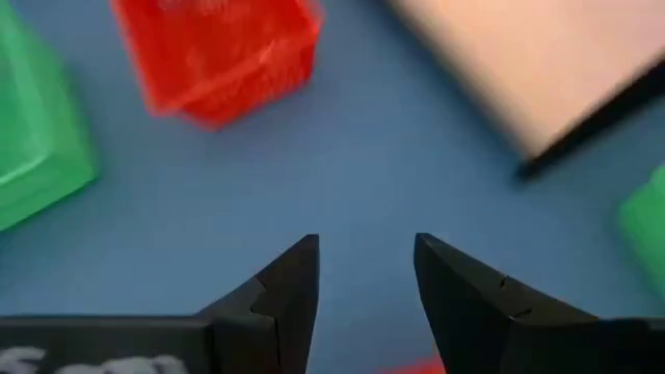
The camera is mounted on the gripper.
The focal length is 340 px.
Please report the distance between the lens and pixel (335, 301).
Estimated at 8.7 in.
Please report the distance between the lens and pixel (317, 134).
Estimated at 9.8 in.
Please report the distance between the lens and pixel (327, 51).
Estimated at 10.4 in.
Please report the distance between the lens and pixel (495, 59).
Estimated at 7.6 in.
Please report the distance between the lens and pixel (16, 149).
Estimated at 11.0 in.
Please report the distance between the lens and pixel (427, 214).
Estimated at 8.9 in.
